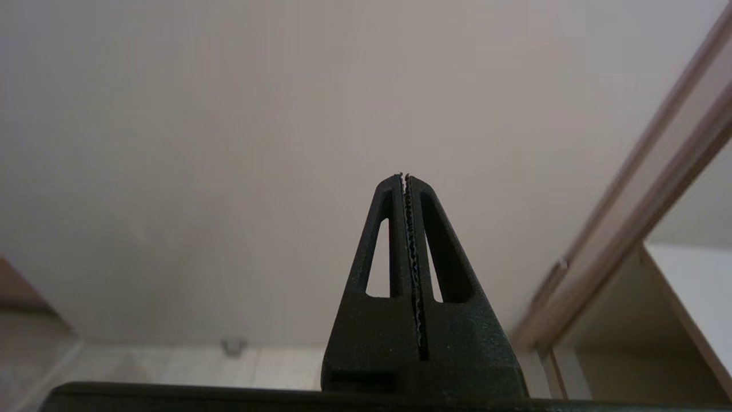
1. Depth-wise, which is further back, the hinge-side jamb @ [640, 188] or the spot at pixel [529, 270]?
The spot at pixel [529, 270] is the more distant one.
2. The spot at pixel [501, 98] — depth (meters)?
Roughly 0.426 meters from the viewpoint.
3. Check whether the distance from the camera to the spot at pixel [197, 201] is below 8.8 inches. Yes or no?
No.
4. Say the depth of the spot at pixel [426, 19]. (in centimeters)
Around 36.7 centimeters.
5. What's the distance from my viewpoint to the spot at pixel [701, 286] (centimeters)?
Somewhere near 53.2 centimeters.
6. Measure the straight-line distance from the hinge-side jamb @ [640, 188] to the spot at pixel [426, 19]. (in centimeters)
Roughly 38.4 centimeters.
